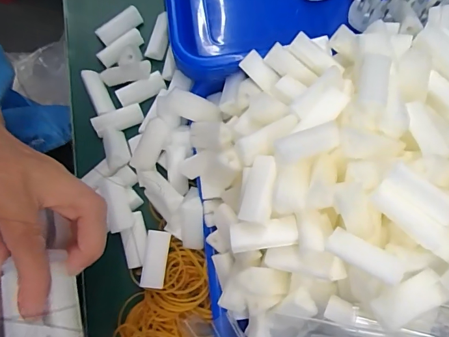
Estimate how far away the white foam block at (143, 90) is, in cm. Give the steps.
Endpoints: (119, 101), (163, 79)
Physical span ~ 4.6 cm
Apparent span = sqrt((163 - 119)**2 + (101 - 79)**2) = 49 px
Focal length ~ 400 px
Distance from the camera = focal length * physical span / apparent span = 400 * 4.6 / 49 = 37.6 cm
